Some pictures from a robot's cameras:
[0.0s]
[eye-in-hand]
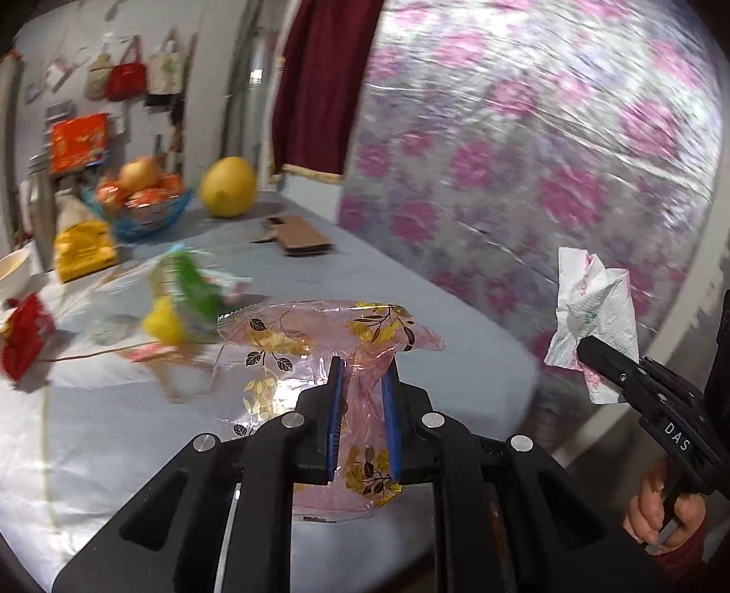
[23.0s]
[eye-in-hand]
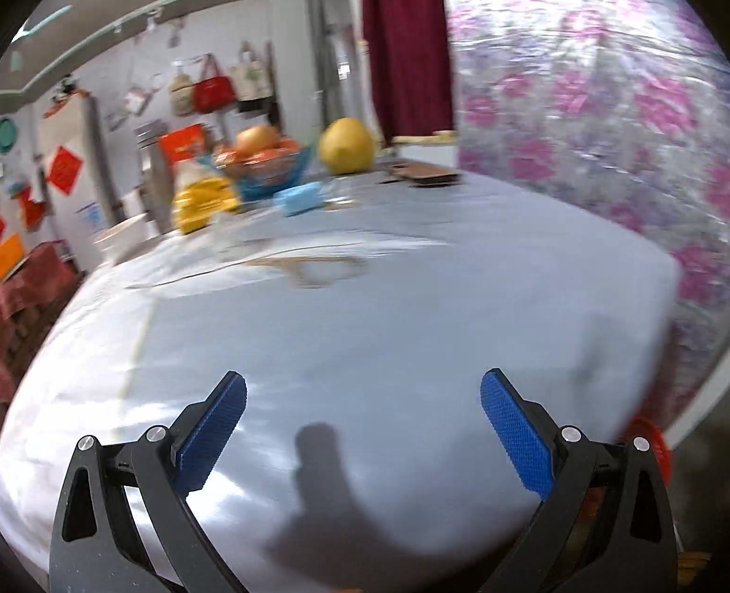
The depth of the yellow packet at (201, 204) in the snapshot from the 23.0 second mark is 432 mm.
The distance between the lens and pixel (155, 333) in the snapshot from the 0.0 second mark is 217 mm.
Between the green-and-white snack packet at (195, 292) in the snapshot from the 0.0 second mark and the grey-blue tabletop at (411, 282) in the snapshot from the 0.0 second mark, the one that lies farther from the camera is the grey-blue tabletop.
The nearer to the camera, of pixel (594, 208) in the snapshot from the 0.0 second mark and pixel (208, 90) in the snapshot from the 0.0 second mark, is pixel (594, 208) in the snapshot from the 0.0 second mark.
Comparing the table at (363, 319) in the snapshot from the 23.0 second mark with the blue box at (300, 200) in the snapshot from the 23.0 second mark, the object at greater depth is the blue box.
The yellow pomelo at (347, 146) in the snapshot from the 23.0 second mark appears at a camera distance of 555 mm.
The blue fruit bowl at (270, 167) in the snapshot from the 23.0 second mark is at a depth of 489 mm.
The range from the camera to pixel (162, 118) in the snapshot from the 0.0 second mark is 1506 mm.
